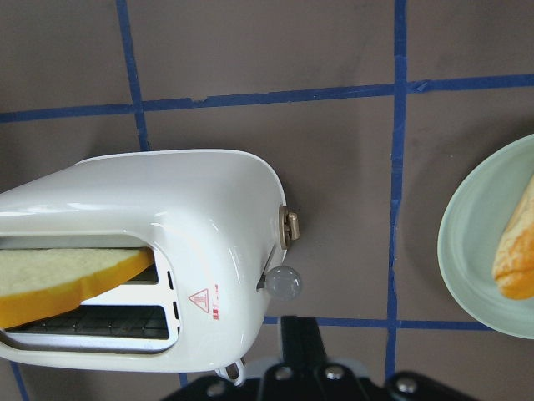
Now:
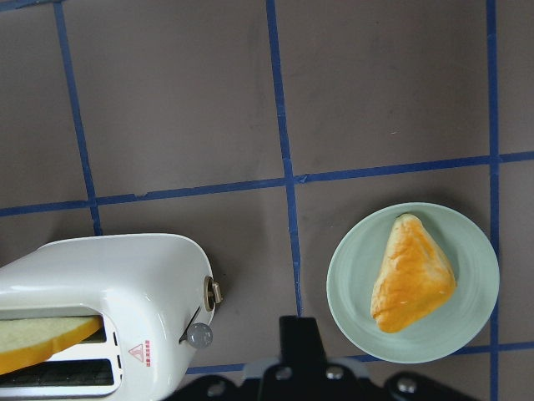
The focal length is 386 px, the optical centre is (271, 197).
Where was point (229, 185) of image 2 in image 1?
[316, 92]
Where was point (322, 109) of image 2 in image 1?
out of view
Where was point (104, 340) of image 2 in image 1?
[156, 281]
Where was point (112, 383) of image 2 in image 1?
[166, 336]
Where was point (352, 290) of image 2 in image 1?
[467, 241]
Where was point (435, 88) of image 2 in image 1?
out of view
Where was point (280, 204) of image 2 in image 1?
[384, 120]
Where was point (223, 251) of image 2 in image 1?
[300, 180]
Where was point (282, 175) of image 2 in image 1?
[391, 80]
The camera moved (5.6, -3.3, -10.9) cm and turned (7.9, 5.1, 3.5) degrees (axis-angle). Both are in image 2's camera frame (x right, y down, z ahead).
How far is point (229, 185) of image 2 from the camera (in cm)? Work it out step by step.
Match in image 1: (316, 92)
Lens distortion: small
With the camera's turn undone = (316, 92) rotated by (-7.9, -5.1, -3.5) degrees = (276, 146)
Disparity in x = 276 - 229 = 47 px
Pixels from centre = 276 - 271 = 5 px
Depth = (focal length · move right - pixels from centre · move ahead) / disparity = (386 · 5.6 - 5 · (-10.9)) / 47 = (2161.6 - (-54.5)) / 47 = 2216.1 / 47 = 47.2 cm
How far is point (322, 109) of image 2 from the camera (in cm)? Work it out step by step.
Match in image 1: out of view, so can't triangulate
Depth by eye ≈ 44.6 cm
